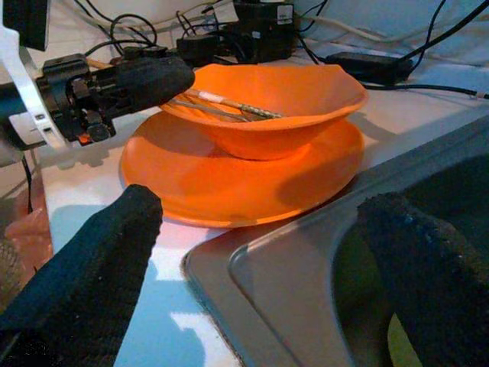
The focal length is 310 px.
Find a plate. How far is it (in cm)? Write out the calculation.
Position in the image: (208, 187)
Endpoints: (120, 166), (353, 177)
Size in the image = sqrt((353 - 120)^2 + (177 - 166)^2) = 233 px
Physical size ≈ 19.5 cm
Distance = focal length * physical size / size in the image = 310 * 19.5 / 233 = 25.9 cm
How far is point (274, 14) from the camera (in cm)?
61.2
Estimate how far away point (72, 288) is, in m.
0.058
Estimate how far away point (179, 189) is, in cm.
24.7
